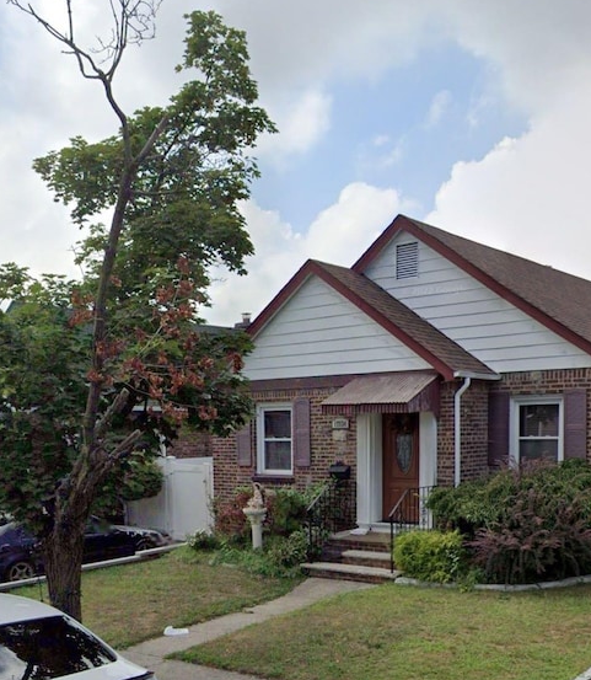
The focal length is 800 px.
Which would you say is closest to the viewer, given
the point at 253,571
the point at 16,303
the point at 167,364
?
the point at 167,364

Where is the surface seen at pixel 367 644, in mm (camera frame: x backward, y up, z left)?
(-8159, -3184, -757)

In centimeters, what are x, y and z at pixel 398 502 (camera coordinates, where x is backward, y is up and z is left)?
(-1280, -264, -168)

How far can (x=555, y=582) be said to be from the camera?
10.5 m

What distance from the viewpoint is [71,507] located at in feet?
23.2

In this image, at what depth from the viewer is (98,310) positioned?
730cm

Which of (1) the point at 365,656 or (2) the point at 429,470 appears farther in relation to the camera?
(2) the point at 429,470

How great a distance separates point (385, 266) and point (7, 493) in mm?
9630

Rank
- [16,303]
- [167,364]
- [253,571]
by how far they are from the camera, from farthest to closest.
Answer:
[253,571]
[16,303]
[167,364]

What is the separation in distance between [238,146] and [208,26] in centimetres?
133

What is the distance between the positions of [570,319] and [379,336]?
11.1 feet

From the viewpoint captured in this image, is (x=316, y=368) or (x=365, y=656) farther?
(x=316, y=368)

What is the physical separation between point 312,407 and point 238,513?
2.34m

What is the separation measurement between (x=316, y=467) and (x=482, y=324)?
12.9 ft

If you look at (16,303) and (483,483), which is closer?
(16,303)

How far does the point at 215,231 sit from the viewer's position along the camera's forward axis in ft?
32.0

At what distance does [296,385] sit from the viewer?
14900mm

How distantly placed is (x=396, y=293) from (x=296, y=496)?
4336 mm

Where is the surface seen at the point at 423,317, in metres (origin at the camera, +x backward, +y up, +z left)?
(-14.71, 0.41, -2.37)

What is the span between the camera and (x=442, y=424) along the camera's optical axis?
13.1m

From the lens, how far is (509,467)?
1189 cm

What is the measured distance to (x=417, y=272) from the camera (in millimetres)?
14890

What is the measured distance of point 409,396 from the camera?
1250 cm
